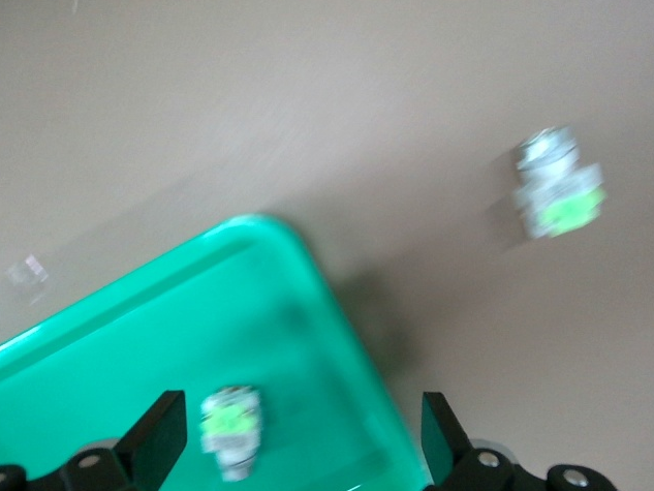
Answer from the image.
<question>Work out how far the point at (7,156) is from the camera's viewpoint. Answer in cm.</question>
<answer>27.3</answer>
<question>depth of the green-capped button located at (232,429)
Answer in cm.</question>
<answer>28.6</answer>
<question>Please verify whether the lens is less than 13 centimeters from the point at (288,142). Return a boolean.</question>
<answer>false</answer>
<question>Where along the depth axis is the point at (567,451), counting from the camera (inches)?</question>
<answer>12.9</answer>
